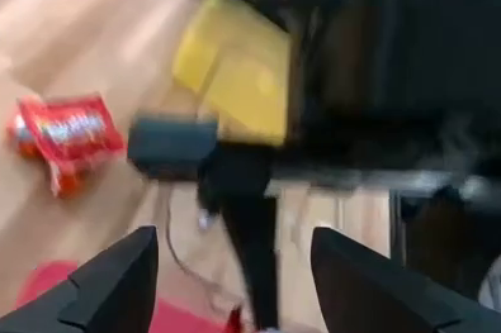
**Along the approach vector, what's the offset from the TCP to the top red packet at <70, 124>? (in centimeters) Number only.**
24.9

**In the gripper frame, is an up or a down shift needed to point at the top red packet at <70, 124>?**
down

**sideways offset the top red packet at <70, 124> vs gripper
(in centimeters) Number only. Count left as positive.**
12.3

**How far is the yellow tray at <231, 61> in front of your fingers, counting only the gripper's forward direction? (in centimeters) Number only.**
38.5

